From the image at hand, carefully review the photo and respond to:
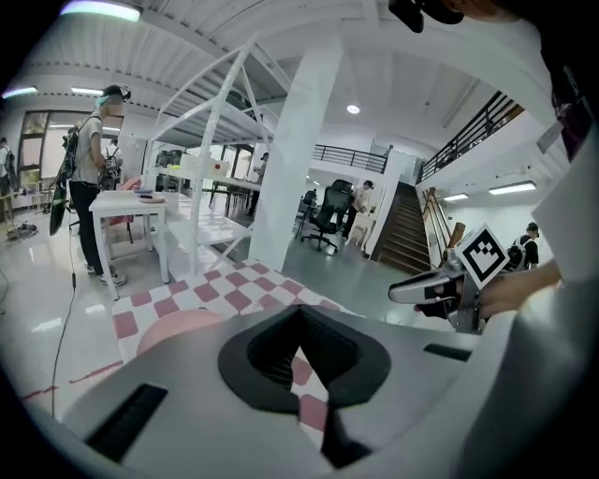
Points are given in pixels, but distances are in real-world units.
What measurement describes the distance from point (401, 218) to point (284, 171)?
3.789 m

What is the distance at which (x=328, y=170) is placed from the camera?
5.802m

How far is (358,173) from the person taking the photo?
5353mm

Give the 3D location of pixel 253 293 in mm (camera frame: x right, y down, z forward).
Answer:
(-159, 206, 481)

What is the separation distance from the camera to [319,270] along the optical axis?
166.1 centimetres

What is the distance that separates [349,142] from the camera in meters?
5.287

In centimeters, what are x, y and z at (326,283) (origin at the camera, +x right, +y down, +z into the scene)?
(31.2, 49.4, 144.8)

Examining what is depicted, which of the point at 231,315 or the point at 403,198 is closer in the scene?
the point at 231,315

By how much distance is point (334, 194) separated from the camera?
6.544 ft

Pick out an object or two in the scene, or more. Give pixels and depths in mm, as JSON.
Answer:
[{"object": "railed gallery", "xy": [349, 154], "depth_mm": 5372}]

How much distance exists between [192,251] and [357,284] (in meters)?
1.630

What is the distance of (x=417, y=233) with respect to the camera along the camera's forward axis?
2.890 meters

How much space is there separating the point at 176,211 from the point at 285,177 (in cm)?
118.1

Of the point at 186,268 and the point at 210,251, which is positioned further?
the point at 210,251

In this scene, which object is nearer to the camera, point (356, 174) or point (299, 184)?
point (299, 184)

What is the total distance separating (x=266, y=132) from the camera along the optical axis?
0.845 metres

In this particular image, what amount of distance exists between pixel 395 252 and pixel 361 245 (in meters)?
0.759

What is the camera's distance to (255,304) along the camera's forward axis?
0.432m
